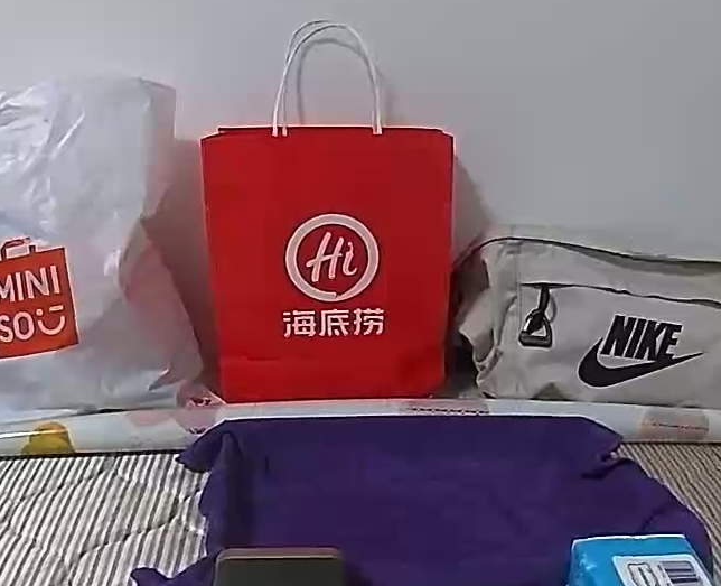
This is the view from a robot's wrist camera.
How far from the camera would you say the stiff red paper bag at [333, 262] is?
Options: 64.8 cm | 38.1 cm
64.8 cm
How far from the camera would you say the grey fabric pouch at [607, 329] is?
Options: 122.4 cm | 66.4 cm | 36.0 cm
66.4 cm
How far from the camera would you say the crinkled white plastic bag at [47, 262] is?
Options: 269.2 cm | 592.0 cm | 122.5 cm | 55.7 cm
55.7 cm
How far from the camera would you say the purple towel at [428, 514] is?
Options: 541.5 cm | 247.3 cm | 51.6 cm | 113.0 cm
51.6 cm
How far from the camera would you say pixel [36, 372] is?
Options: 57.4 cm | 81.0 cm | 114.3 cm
57.4 cm
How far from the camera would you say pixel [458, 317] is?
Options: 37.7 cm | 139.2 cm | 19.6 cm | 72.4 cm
72.4 cm
